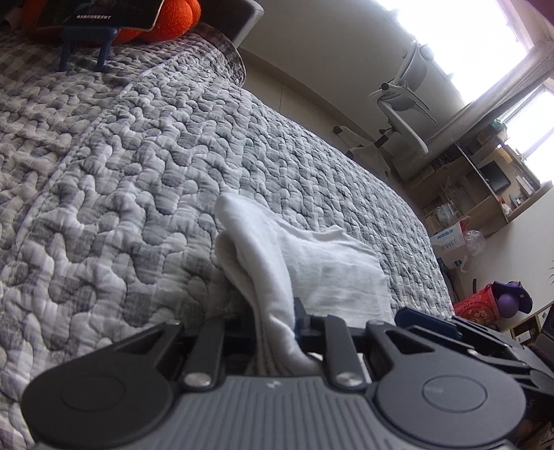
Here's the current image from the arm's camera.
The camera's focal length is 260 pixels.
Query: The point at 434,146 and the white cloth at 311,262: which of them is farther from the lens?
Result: The point at 434,146 lies farther out.
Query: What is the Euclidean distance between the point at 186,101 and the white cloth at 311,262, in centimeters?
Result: Best guess: 21.7 cm.
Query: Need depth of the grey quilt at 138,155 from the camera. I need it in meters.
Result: The grey quilt at 138,155 sits about 0.171 m away.
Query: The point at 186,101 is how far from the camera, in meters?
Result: Roughly 0.241 m.
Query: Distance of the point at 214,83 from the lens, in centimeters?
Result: Its depth is about 31.7 cm.
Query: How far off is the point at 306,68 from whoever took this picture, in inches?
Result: Roughly 69.1 in.
